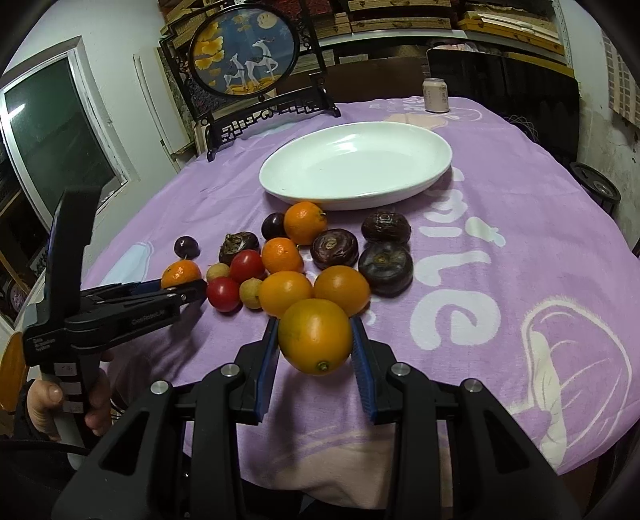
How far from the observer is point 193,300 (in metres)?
0.195

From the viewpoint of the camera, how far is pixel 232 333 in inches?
7.15

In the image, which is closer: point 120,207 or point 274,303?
point 274,303

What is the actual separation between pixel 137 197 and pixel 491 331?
1.605 metres

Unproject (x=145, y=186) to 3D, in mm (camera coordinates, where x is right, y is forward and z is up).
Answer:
(-1034, 1176, 453)

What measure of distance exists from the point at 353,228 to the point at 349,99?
3.998 feet

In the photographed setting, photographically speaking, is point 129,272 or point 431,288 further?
point 129,272

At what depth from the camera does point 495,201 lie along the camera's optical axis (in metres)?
0.209

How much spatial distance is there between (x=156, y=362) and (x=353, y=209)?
23.1 cm

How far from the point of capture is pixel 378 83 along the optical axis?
1005 millimetres

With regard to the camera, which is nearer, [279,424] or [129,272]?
[279,424]

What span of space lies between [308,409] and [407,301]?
0.326 ft

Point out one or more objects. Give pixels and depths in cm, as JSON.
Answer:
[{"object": "purple cloth", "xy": [499, 256], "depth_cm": 16.3}, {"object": "yellow-orange fruit", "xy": [315, 336], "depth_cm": 9.9}, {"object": "white dish", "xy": [355, 168], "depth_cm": 31.4}]

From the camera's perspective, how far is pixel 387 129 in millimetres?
356

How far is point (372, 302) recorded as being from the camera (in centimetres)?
17.3

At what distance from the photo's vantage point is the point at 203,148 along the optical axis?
141.0 centimetres

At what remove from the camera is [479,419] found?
4.7 centimetres

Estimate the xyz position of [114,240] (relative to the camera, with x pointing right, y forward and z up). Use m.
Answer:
(-0.452, 0.411, 0.046)
